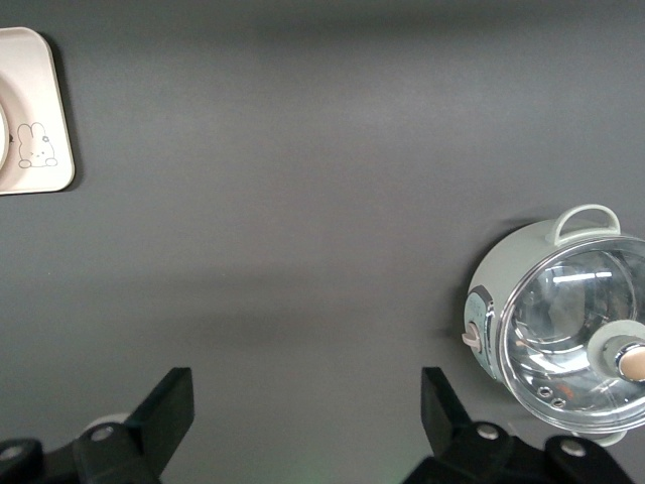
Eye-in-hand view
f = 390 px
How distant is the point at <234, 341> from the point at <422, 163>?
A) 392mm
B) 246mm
A
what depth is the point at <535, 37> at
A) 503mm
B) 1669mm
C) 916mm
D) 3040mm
A
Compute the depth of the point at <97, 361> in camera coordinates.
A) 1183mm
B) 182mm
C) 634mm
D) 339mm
C
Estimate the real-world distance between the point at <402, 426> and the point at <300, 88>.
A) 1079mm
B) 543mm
B
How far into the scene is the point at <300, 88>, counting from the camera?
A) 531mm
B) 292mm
A
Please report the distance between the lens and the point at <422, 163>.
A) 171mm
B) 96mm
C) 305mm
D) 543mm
D
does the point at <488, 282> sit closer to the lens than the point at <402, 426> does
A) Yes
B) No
A
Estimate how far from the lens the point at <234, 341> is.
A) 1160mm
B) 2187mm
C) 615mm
C
